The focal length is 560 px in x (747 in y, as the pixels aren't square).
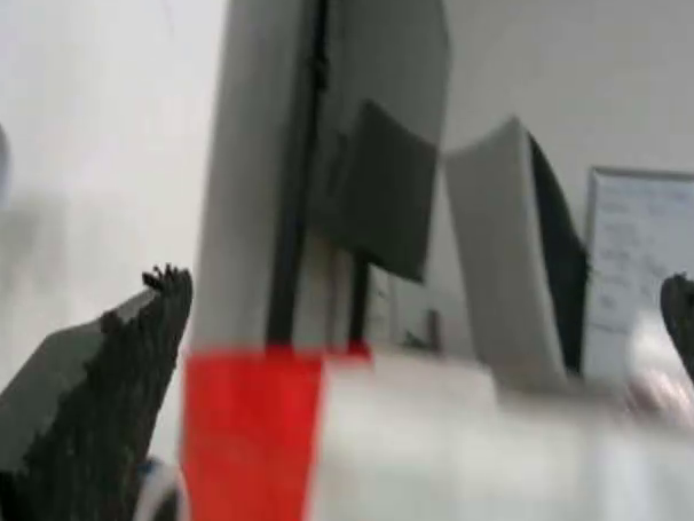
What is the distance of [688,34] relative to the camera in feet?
7.914

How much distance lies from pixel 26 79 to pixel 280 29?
451 millimetres

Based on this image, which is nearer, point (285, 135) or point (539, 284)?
point (285, 135)

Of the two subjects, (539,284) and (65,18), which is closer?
(65,18)

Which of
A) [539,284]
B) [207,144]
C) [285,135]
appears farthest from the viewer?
[539,284]

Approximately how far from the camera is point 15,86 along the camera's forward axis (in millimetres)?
1034

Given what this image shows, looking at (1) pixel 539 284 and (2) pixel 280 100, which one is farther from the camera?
(1) pixel 539 284

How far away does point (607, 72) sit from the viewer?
255.4 cm

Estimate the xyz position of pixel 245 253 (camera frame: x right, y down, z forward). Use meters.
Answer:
(-0.180, -0.008, 1.022)

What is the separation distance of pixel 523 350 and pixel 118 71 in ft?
4.167

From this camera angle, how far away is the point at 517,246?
159.9 centimetres

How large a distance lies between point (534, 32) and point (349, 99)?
198.7 cm

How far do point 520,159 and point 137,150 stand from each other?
0.942 meters

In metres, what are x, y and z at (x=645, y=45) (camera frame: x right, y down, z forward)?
(1.362, -0.736, 2.489)

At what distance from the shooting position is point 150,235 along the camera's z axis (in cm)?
92.8

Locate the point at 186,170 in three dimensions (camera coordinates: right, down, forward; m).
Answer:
(-0.257, -0.108, 0.920)

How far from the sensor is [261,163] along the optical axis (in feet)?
3.432

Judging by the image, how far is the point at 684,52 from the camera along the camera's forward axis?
2418 millimetres

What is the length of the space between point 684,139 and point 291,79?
207.6 centimetres

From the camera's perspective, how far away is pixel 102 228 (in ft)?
3.132

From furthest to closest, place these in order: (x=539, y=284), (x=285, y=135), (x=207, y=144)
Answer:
(x=539, y=284)
(x=285, y=135)
(x=207, y=144)

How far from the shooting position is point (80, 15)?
3.301 feet

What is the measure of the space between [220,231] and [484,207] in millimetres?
956
